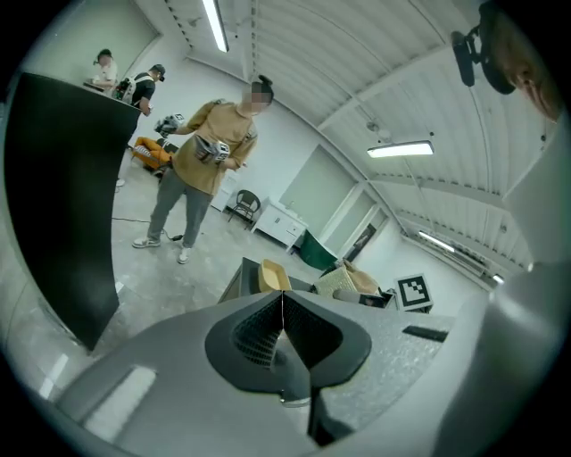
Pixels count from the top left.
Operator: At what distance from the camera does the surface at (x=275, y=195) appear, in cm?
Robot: Estimated at 316.7 centimeters.
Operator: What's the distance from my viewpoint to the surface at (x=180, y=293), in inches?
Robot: Around 33.6 inches.
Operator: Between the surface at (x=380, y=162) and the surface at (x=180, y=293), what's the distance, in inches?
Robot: I'd say 156.9 inches.
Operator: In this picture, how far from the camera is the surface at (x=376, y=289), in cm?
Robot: The depth is 271.3 centimeters.
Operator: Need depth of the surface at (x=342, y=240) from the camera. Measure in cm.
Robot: Approximately 399.1 centimeters.
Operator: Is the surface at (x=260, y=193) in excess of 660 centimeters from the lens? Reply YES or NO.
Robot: NO
